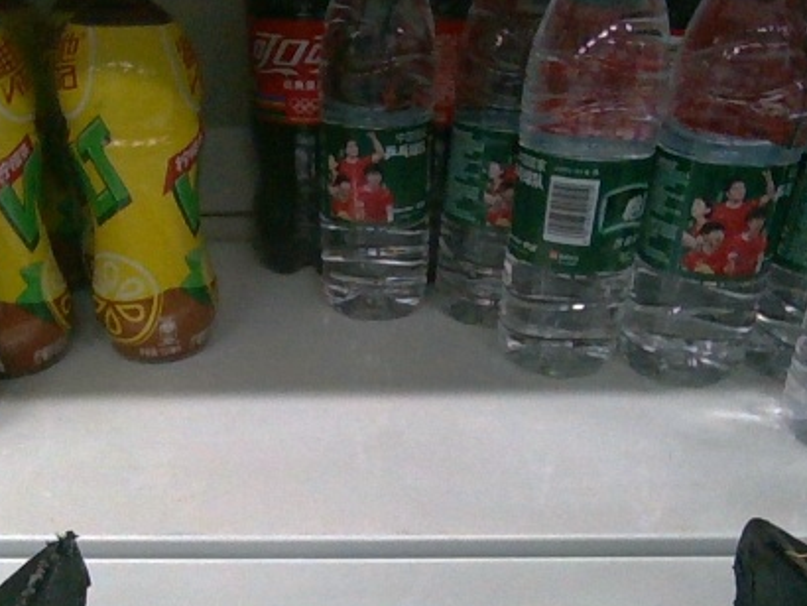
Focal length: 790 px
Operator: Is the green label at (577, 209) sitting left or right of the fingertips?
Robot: Right
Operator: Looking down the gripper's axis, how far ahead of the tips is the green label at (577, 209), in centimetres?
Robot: 28.7 cm
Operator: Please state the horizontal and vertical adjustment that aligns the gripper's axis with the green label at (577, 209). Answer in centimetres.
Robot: 10.7 cm right; 4.2 cm down
